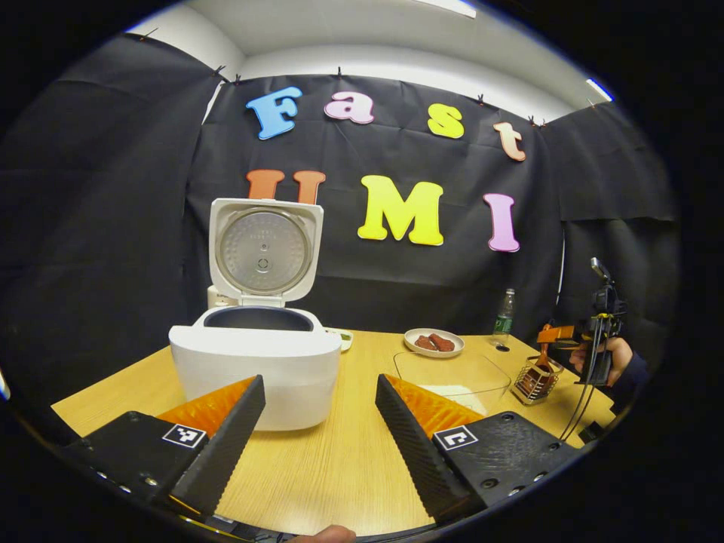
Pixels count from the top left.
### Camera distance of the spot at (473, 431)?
Approx. 0.067 metres

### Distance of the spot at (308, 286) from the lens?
Approx. 0.510 metres

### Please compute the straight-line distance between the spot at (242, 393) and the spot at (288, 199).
Approx. 0.860 metres

